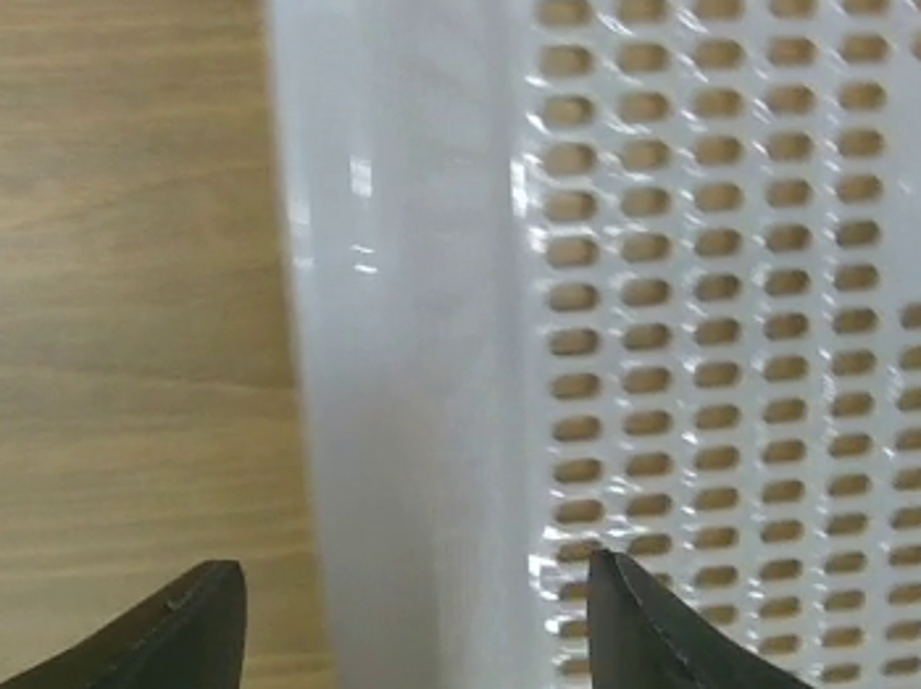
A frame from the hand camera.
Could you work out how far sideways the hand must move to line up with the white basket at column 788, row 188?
Right by 0.082 m
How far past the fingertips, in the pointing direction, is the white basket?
Approximately 0.113 m
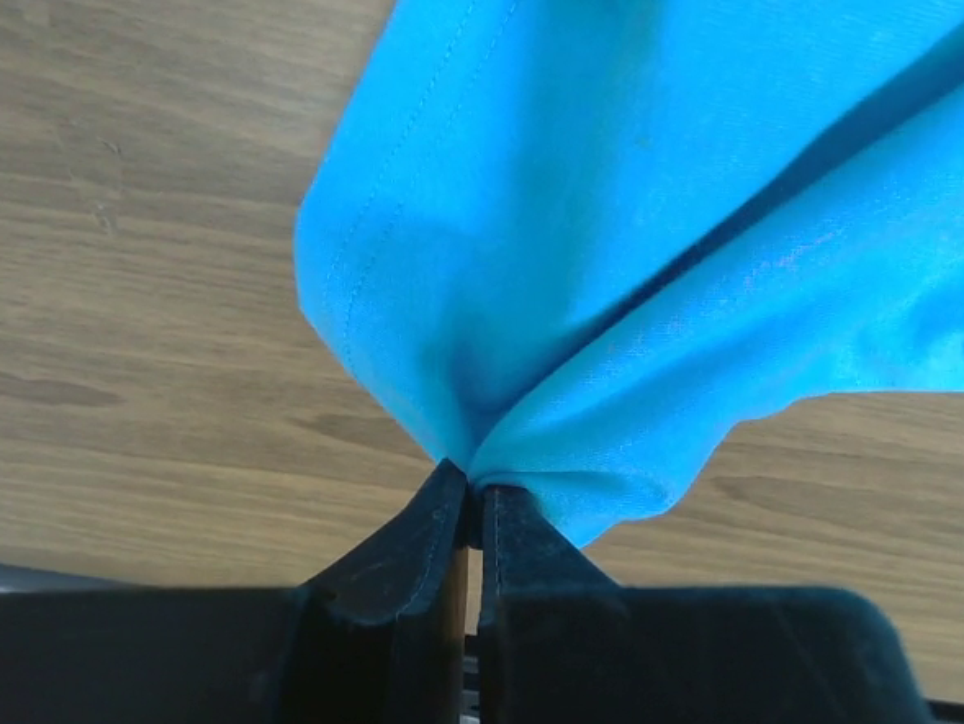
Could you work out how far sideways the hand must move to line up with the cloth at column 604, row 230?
Right by 0.026 m
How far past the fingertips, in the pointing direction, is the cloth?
Approximately 0.024 m
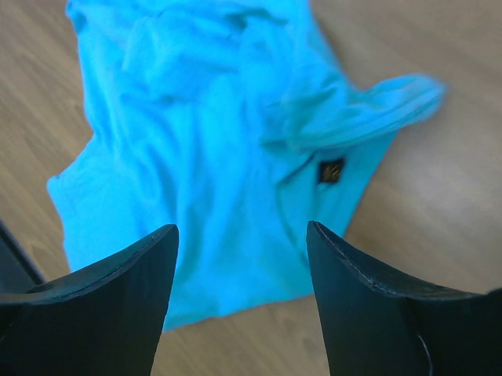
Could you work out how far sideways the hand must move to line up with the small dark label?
Right by 0.061 m
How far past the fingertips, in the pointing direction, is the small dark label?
Approximately 0.070 m
